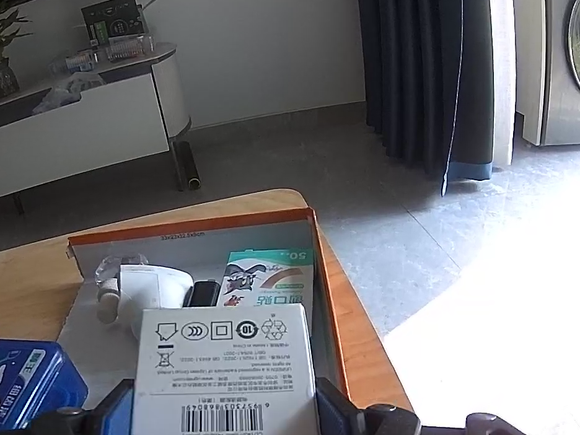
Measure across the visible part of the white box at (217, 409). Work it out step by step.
Real size: about 4.7 cm
Endpoints: (133, 409), (317, 411)
Size in the image = sqrt((317 - 133)^2 + (411 - 409)^2) = 184 px
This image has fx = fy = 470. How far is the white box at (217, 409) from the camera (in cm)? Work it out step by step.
Depth = focal length * real size / size in the image = 470 * 4.7 / 184 = 12.0 cm
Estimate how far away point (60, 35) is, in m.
1.36
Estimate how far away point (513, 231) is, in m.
0.99
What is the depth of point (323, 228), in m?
1.13
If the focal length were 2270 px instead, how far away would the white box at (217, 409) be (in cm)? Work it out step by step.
Depth = focal length * real size / size in the image = 2270 * 4.7 / 184 = 58.0 cm
